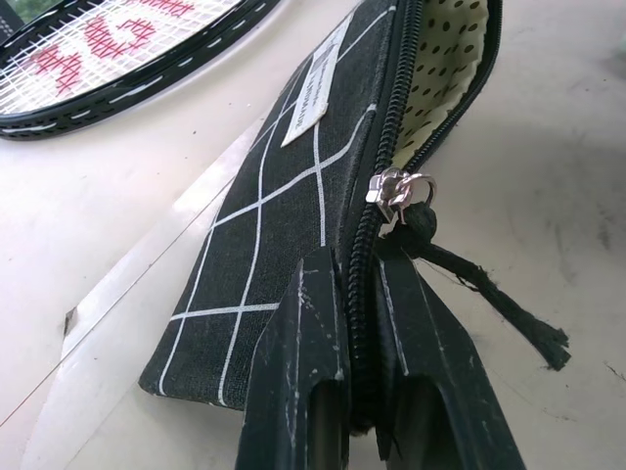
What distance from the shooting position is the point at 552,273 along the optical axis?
132mm

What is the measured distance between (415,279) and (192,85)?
241mm

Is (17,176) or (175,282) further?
(17,176)

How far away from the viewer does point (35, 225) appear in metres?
0.21

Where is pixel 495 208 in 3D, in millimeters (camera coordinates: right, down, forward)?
(73, -11, 154)

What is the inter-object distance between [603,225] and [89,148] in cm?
28.1

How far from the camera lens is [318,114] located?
14.3 cm

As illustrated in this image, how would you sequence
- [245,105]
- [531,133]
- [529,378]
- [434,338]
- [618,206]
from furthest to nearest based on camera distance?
[245,105], [531,133], [618,206], [529,378], [434,338]

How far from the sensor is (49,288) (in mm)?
182

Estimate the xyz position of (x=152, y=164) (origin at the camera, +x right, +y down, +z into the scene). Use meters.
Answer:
(-0.093, -0.042, 0.221)

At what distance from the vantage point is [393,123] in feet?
0.29

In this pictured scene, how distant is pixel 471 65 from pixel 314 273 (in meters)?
0.09

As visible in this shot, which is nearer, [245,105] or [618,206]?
[618,206]

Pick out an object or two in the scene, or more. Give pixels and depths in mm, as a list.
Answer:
- pouch [285, 225]: 129 mm

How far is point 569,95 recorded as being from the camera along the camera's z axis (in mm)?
179

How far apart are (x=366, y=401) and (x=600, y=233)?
12.1 centimetres

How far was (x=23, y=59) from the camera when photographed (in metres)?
0.36

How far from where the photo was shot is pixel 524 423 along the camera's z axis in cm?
10.8
